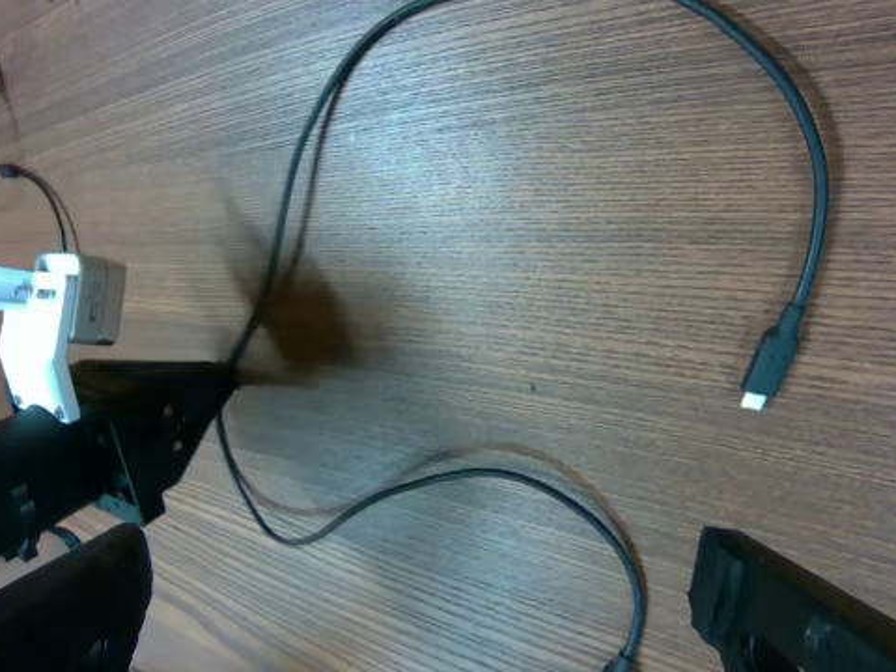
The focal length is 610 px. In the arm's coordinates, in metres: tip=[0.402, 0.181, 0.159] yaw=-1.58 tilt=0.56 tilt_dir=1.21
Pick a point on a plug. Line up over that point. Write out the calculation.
Plug: at (777, 351)
Spot straight below the gripper: (653, 334)
Error right in the image ≈ 0.043 m
Error up in the image ≈ 0.000 m
Image right, in the arm's axes = (cos(yaw), sin(yaw)) = (cos(-1.58), sin(-1.58)) = (-0.009, -1.000)
Image up, in the arm's axes = (-sin(yaw), cos(yaw)) = (1.000, -0.009)
Move = error right × image right + error up × image up = 0.043 × (-0.009, -1.000) + 0.000 × (1.000, -0.009) = (0.000, -0.043) m
Target = tip + move = (0.402, 0.181) + (0.000, -0.043) = (0.402, 0.138) m
Distance to move = √(0.000² + (-0.043)²) = 0.043 m
Lined up before moving (within 0.02 m)? 0.043 ≥ 0.02, so no
